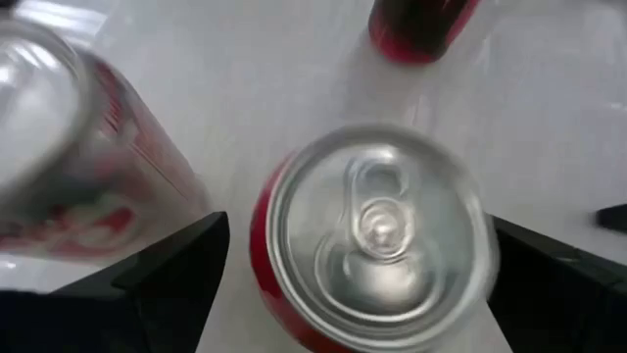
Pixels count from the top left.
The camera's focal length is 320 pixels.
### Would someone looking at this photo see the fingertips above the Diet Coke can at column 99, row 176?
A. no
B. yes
A. no

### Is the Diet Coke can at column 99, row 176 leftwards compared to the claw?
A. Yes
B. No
A. Yes

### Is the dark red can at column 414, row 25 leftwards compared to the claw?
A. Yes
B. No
B. No

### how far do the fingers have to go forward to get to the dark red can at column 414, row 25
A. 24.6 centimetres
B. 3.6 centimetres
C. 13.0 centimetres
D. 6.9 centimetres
C. 13.0 centimetres

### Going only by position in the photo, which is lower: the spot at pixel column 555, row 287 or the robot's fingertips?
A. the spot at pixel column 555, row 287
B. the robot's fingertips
A. the spot at pixel column 555, row 287

